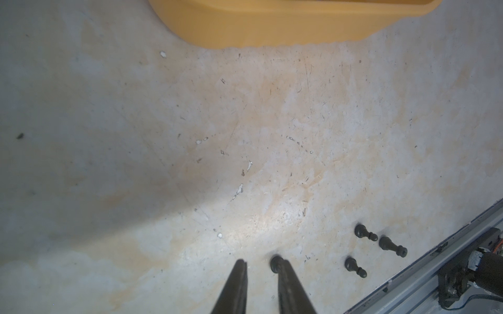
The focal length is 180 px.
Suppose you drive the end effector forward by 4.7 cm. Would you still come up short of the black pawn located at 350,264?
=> yes
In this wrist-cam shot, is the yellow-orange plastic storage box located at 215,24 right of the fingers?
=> no
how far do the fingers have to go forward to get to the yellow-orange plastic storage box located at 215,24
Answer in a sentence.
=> Along the gripper's pointing direction, the yellow-orange plastic storage box located at 215,24 lies ahead of the fingertips by 5.6 cm.
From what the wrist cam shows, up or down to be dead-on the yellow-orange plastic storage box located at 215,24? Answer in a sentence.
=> To face the yellow-orange plastic storage box located at 215,24 head-on, the arm should shift in its camera frame up.
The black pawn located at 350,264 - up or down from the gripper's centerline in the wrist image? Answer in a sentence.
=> In the camera picture, the jaws need to travel toward the black pawn located at 350,264 by going down.
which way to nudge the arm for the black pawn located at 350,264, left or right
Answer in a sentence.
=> Horizontally, the black pawn located at 350,264 is offset from the gripper to the right.
